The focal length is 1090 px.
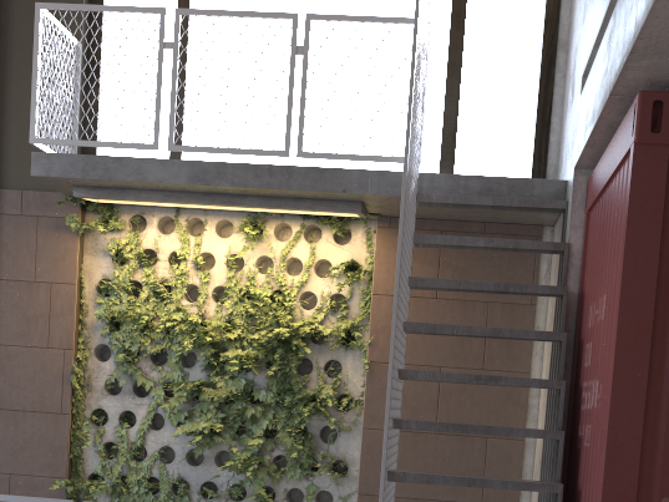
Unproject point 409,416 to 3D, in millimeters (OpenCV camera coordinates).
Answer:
(561, 1223, 8156)

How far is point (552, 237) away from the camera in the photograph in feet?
27.0

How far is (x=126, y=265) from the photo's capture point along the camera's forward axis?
8.71 metres

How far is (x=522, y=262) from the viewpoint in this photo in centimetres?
823

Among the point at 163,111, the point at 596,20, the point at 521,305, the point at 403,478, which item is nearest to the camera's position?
the point at 403,478

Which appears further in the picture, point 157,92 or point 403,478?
point 157,92

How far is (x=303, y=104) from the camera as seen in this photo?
7.72 metres

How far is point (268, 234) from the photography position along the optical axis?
8.65m

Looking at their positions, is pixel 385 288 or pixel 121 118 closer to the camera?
pixel 385 288

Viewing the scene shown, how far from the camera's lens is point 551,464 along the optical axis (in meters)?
6.49

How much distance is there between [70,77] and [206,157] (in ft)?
3.70

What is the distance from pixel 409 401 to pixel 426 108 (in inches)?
87.2

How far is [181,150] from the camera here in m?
7.77

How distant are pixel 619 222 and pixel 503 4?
3.55 metres

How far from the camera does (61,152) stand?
848cm

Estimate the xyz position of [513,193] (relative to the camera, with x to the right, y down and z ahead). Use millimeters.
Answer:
(1190, -367, 7487)

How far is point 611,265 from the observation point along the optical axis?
5705mm

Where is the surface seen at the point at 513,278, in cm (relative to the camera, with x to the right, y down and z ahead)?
(133, 20, 821)

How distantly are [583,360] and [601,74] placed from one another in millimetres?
1611

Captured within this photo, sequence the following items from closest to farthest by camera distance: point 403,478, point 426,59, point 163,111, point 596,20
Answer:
1. point 403,478
2. point 596,20
3. point 426,59
4. point 163,111

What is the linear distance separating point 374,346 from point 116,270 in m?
2.12

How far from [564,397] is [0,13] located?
5.25m
